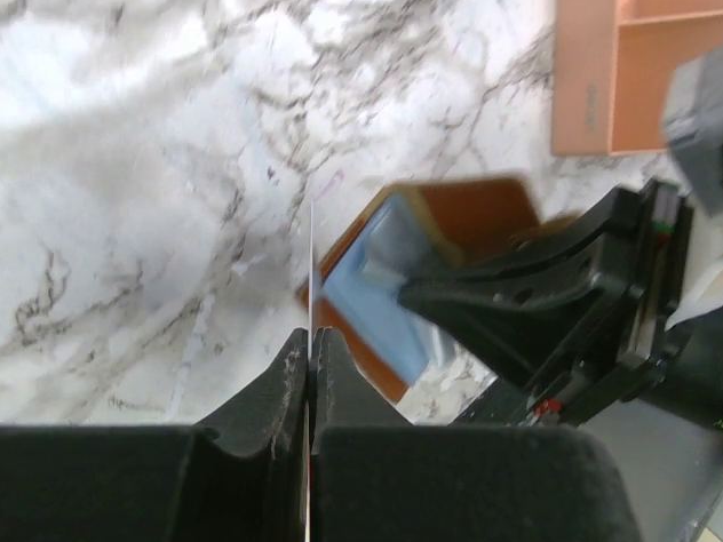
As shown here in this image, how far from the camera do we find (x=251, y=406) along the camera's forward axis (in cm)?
8.5

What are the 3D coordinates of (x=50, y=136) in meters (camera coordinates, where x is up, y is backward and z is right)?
(0.048, -0.172, -0.111)

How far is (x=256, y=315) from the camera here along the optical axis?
0.24 metres

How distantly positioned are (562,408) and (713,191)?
0.382ft

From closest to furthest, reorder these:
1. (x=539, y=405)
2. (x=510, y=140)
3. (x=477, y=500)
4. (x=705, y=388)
(x=477, y=500)
(x=705, y=388)
(x=539, y=405)
(x=510, y=140)

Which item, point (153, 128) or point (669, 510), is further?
point (669, 510)

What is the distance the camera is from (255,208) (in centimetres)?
22.8

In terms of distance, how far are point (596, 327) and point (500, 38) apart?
0.694 feet

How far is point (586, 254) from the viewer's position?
184 millimetres

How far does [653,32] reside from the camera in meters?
0.33

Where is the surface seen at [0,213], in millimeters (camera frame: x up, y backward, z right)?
(20, -166, -126)

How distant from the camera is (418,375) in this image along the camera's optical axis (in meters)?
0.31

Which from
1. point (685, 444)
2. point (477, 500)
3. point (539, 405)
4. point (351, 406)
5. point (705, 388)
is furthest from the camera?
point (685, 444)

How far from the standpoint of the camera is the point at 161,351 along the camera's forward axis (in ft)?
0.69

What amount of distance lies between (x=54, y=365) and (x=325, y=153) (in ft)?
0.50

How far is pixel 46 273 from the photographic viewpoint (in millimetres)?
178

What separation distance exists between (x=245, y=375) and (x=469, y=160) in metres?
0.19

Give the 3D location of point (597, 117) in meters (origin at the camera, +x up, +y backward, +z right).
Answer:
(0.103, -0.339, 0.159)

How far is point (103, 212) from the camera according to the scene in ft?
0.61

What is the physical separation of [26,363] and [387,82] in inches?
8.31

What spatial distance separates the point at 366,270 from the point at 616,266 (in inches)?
4.91

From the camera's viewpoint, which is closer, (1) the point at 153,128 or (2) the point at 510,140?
(1) the point at 153,128

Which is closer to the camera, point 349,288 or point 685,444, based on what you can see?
point 349,288
